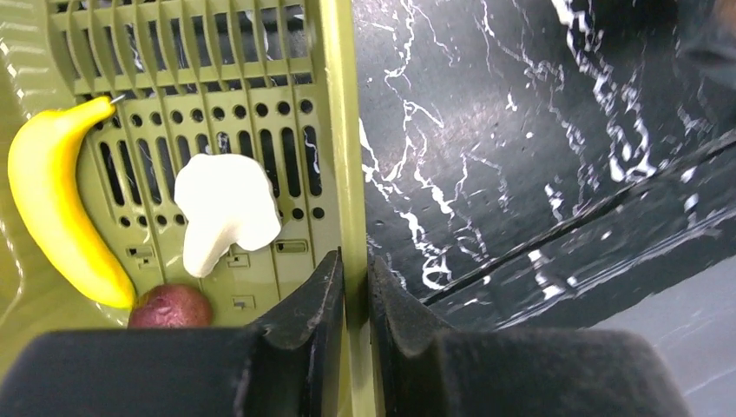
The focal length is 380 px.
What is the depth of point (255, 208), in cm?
26.5
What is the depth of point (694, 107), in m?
0.34
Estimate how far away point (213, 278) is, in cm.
30.2
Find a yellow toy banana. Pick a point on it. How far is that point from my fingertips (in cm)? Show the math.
Where the fingertips would meet: at (356, 259), depth ≈ 14.9 cm
Yellow toy banana: at (47, 142), depth ≈ 24.5 cm
Forward = object depth − fingertip depth = 24.5 − 14.9 = 9.6 cm
Right of the fingertips ≈ -20.6 cm
Down from the fingertips ≈ -6.5 cm
Straight-line distance = √(forward² + right² + down²) = √(9.6² + (-20.6)² + (-6.5)²) = 23.6 cm
